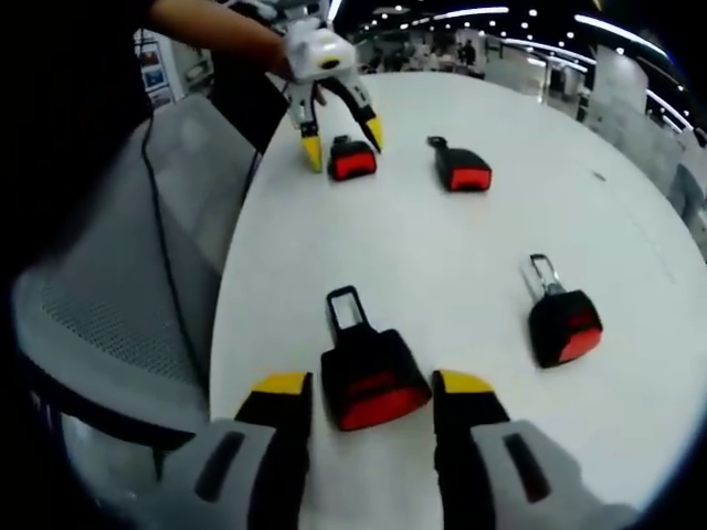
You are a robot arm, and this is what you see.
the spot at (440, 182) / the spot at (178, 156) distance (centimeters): 33
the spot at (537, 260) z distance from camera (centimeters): 16
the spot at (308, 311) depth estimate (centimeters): 16
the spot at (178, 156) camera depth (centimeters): 21
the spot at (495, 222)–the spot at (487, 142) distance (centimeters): 22
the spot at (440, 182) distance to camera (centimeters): 24
